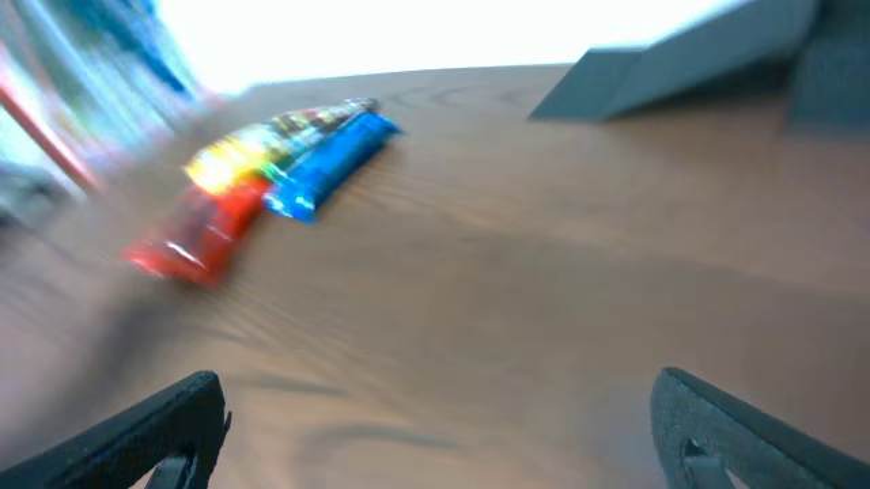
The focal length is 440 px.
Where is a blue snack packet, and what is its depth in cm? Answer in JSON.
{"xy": [297, 196], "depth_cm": 46.8}
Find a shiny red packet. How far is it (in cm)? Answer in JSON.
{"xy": [185, 249], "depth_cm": 44.1}
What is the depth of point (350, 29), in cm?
80.6
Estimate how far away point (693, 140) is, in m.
0.396
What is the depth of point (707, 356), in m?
0.247
